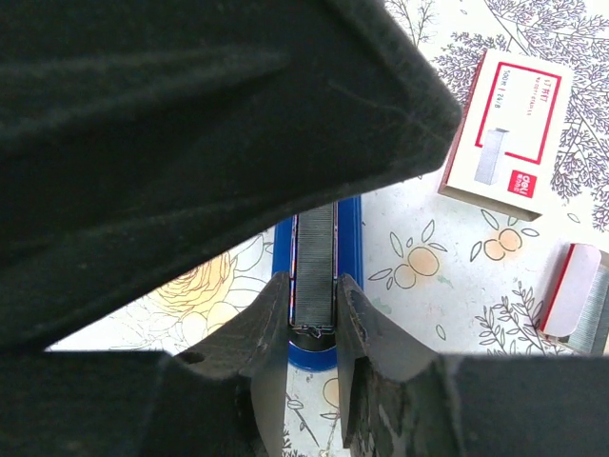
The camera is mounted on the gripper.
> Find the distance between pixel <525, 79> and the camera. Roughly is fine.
Approx. 17 cm.
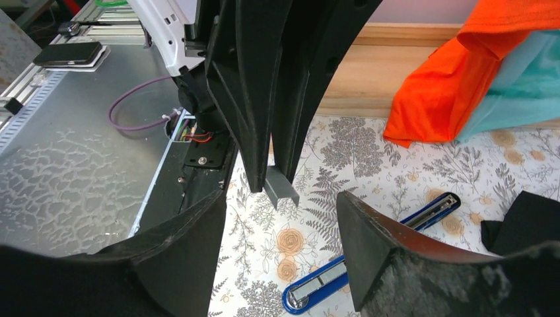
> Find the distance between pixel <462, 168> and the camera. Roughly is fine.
Approx. 46 cm.
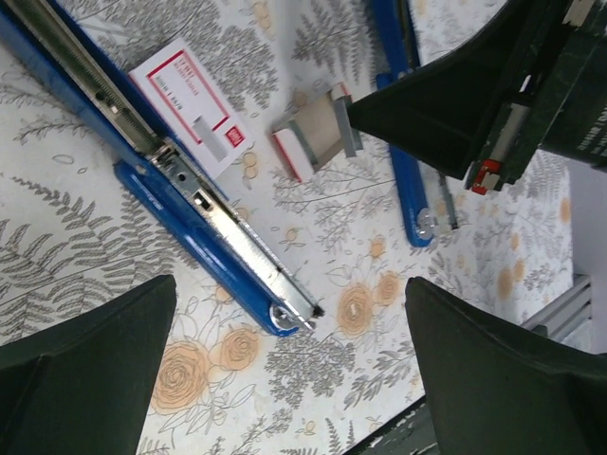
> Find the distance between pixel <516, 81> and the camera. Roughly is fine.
Approx. 19 cm.
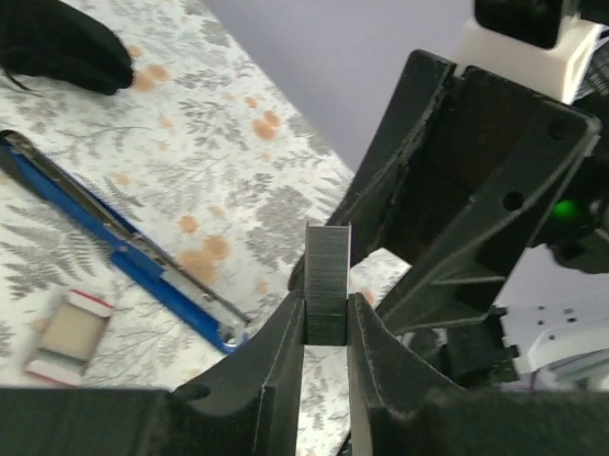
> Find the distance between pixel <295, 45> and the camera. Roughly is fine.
Approx. 80 cm.
